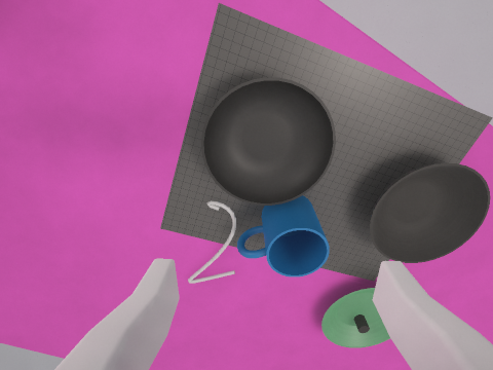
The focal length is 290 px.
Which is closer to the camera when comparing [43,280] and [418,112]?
[418,112]

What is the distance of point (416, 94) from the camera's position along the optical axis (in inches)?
13.42

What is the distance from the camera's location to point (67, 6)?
0.971 feet

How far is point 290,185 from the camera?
0.370m

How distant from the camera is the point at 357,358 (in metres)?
0.583

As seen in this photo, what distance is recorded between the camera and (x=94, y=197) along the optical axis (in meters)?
0.397

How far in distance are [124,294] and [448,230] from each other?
505 millimetres

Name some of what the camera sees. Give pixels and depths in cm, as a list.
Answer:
- mug (292, 246): 40.9 cm
- bowl (268, 140): 36.1 cm
- plate (345, 323): 52.5 cm

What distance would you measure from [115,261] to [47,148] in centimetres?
18.7

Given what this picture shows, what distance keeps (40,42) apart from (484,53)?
1.361m

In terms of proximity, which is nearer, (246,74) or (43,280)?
(246,74)

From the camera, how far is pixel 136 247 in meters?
0.438

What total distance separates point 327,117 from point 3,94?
0.359 metres

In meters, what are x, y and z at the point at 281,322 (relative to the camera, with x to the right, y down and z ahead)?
(0.065, 0.247, 0.525)

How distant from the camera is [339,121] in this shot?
355mm

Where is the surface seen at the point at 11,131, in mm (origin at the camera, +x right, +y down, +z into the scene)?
(-276, -63, 353)

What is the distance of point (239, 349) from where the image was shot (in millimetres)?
559
